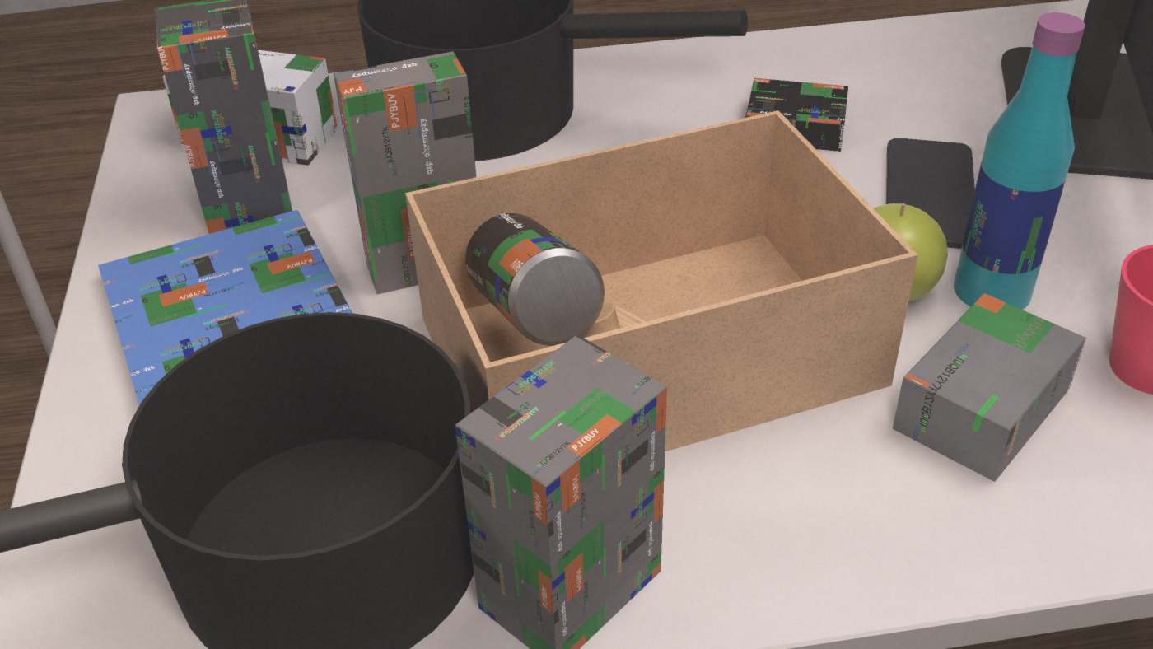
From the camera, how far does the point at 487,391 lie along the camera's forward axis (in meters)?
0.74

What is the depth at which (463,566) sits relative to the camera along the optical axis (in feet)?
2.40

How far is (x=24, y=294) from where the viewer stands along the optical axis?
1919 mm

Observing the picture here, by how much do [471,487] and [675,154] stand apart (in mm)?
374

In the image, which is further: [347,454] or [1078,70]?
[1078,70]

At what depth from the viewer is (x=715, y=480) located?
2.670ft

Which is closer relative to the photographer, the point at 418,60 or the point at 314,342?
the point at 314,342

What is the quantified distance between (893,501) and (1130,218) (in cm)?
40.5

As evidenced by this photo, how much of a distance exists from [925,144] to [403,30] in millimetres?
519

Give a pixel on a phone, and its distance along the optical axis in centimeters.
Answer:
[933,182], 106.0 centimeters

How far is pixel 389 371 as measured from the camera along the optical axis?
0.80 metres

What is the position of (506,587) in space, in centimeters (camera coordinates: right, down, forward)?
(-4.1, 15.2, 69.5)

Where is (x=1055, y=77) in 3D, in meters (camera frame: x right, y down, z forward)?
(0.325, -0.167, 0.818)

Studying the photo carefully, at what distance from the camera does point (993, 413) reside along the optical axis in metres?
0.78

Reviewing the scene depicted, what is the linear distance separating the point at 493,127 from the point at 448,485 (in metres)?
0.50

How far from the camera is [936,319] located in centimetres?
93.3

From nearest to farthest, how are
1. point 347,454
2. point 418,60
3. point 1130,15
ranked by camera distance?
point 347,454 → point 418,60 → point 1130,15

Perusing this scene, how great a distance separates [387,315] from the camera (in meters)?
0.95
